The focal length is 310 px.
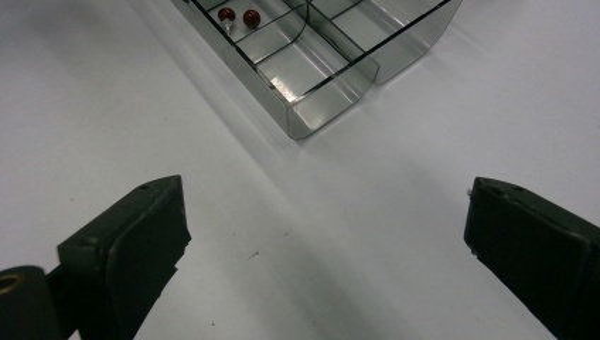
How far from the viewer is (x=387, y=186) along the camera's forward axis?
169 millimetres

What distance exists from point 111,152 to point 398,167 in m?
0.165

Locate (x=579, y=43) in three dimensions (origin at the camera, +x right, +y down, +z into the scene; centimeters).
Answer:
(18.5, -8.4, 20.3)

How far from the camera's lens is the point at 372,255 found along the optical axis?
0.155 m

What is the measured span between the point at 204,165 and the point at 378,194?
3.86 inches

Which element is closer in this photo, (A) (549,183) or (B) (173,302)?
(B) (173,302)

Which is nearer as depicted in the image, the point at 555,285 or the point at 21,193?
the point at 555,285

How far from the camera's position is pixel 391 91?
0.191 meters

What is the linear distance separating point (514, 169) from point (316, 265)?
0.406 ft

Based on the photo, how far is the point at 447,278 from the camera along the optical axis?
0.497ft

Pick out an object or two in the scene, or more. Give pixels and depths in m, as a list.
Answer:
- earrings (254,17): 0.203 m

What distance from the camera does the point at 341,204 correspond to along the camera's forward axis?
16.5cm

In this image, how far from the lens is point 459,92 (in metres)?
0.190

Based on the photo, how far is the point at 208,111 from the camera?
186 mm

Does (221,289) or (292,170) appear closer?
(221,289)

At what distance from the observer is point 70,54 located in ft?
0.665

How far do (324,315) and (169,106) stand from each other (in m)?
0.147

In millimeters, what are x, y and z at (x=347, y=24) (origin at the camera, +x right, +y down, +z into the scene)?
(33, -98, 209)
